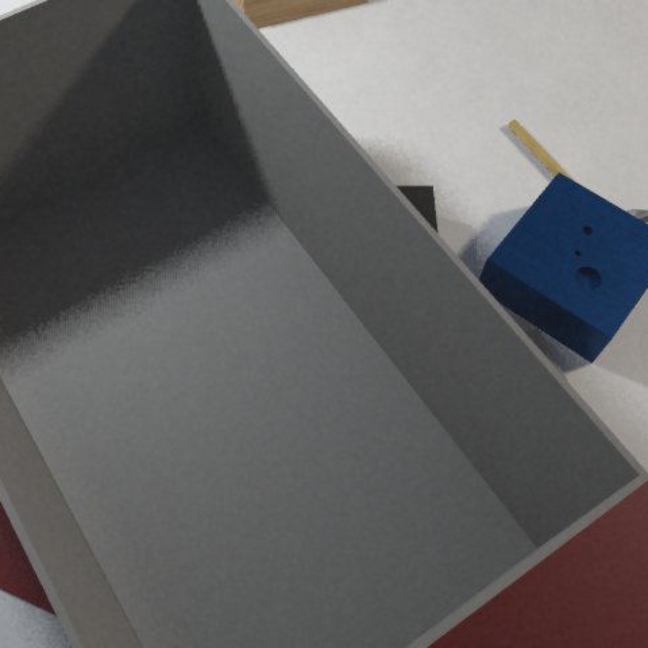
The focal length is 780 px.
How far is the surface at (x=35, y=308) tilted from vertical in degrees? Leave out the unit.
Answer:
90
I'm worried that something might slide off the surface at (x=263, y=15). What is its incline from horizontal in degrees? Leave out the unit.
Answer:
90
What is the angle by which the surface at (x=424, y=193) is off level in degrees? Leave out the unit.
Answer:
0
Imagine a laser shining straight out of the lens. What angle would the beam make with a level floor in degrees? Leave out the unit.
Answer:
63
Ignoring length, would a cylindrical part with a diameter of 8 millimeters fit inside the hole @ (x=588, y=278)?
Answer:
yes
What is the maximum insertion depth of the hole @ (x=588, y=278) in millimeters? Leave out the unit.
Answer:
5
